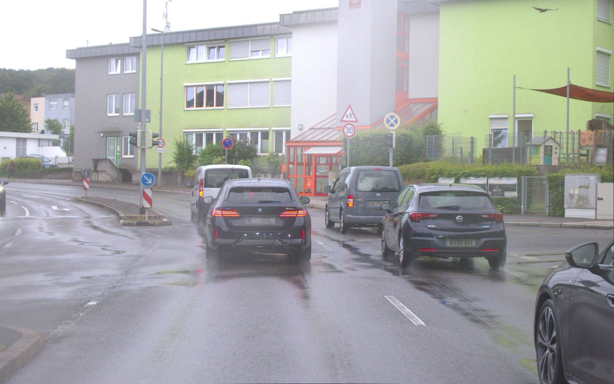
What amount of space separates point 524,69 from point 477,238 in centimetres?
3972

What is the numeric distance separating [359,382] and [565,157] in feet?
123

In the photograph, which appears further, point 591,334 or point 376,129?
point 376,129

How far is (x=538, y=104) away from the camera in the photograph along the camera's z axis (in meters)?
55.4

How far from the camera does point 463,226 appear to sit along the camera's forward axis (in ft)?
58.2

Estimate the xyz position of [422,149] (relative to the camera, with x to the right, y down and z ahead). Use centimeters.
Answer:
(514, -167, 4808)

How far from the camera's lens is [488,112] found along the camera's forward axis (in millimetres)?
57124

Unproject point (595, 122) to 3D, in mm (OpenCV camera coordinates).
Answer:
(14197, -3198, 53610)

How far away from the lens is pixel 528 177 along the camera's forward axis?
3779 centimetres

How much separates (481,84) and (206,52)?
83.7 ft

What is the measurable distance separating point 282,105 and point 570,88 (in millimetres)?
30442

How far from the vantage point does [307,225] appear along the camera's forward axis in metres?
18.7

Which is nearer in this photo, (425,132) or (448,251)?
(448,251)

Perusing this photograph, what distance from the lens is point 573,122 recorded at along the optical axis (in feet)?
178

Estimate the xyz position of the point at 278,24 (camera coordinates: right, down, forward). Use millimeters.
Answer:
(-1748, -10689, 71895)

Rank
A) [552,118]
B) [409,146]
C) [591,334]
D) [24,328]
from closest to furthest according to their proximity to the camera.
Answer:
[591,334] < [24,328] < [409,146] < [552,118]

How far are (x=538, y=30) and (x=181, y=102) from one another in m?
30.5

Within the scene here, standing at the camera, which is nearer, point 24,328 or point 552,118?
point 24,328

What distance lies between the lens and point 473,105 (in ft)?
189

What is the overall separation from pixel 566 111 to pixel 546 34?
13.3ft

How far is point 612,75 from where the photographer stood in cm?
5431

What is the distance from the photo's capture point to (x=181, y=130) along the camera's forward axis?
77.8m

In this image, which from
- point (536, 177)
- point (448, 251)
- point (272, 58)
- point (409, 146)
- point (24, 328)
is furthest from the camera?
point (272, 58)
